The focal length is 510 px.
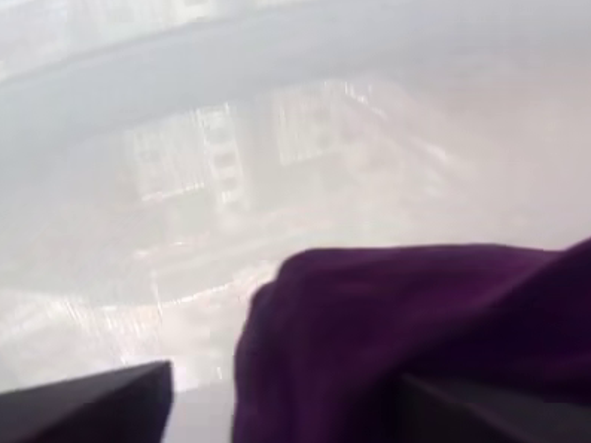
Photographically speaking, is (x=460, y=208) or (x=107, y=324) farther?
(x=460, y=208)

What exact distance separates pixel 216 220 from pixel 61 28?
0.186 meters

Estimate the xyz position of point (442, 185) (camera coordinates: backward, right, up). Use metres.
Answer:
(-0.462, 0.136, 0.034)

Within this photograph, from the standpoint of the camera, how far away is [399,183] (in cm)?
44.4

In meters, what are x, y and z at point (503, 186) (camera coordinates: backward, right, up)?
(-0.494, 0.213, 0.037)

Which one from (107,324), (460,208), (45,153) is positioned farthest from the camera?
(460,208)

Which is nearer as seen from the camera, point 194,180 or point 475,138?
point 194,180

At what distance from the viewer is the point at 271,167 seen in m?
0.393

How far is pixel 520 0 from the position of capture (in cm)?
39.7

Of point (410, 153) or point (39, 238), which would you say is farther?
point (410, 153)

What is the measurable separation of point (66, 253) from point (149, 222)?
0.071 meters

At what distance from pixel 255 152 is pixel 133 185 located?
9.4 centimetres

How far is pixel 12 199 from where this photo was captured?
335 millimetres

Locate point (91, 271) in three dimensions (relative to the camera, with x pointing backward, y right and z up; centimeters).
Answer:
(-38.1, -16.0, -3.9)

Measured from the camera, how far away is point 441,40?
1.287 ft

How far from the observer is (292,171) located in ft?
1.315

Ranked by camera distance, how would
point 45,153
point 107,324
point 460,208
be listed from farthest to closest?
point 460,208
point 107,324
point 45,153

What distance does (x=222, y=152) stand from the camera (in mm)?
375

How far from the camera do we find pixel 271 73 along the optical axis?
14.18 inches

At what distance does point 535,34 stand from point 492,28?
0.184 ft

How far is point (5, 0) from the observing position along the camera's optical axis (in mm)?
274

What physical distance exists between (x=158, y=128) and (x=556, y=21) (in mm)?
375

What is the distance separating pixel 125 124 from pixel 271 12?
0.129 meters
